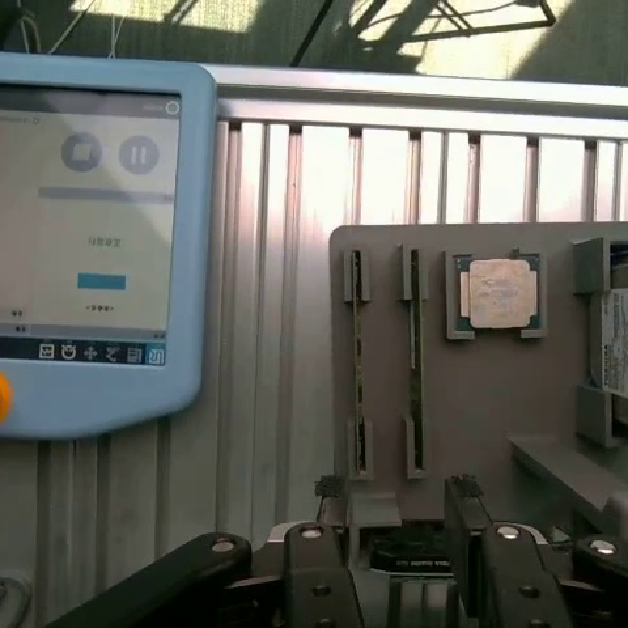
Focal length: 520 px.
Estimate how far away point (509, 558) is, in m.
0.093
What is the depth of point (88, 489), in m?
0.335
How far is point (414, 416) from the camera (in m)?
0.325
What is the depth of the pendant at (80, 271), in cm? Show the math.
True size ≈ 22.2 cm
Endpoints: (80, 58), (80, 436)
Apparent size = 436 - 58 = 378 px
Depth = focal length * true size / apparent size = 520 * 22.2 / 378 = 30.5 cm
